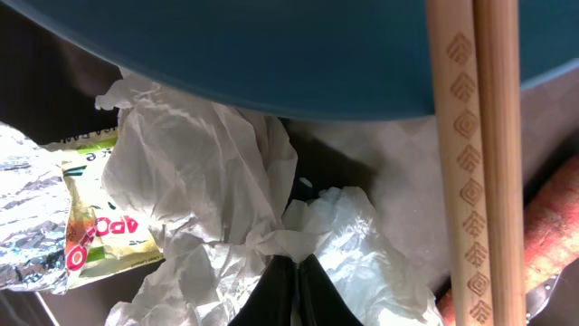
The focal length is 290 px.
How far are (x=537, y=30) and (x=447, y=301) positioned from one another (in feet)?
0.455

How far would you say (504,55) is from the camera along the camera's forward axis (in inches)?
2.11

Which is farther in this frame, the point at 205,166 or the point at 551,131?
the point at 551,131

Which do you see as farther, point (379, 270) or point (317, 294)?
point (379, 270)

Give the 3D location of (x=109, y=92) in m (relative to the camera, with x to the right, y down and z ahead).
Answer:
(-0.063, -0.024, 0.100)

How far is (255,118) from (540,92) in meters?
0.115

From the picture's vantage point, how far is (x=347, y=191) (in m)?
0.120

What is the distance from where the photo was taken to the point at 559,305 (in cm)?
17.2

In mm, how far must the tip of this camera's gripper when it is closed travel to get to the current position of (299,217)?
21

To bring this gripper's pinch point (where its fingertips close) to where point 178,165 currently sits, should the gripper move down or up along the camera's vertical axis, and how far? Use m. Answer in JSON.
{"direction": "up", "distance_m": 0.033}

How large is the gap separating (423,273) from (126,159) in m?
0.150

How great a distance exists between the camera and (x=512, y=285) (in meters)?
0.062

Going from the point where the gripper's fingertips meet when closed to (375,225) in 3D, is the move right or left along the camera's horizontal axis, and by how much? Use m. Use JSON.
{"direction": "right", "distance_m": 0.034}

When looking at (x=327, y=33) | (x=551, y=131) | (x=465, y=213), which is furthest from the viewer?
(x=551, y=131)

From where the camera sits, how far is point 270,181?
107 millimetres

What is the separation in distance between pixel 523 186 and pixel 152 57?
0.160 metres

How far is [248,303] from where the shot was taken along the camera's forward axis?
6.3cm

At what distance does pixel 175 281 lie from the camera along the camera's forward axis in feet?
0.333

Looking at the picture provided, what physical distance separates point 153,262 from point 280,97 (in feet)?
0.338

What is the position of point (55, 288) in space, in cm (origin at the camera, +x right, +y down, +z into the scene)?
(-9.4, 5.0, 11.6)

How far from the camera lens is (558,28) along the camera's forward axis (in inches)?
2.60

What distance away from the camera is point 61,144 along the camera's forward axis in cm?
10.5

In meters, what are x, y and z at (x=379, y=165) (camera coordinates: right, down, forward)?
(0.037, 0.001, 0.123)

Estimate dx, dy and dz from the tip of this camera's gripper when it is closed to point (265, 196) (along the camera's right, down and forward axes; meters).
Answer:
(-0.008, -0.022, 0.005)

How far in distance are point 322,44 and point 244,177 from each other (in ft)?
0.166

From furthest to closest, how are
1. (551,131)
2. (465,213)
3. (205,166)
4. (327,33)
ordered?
(551,131), (205,166), (327,33), (465,213)
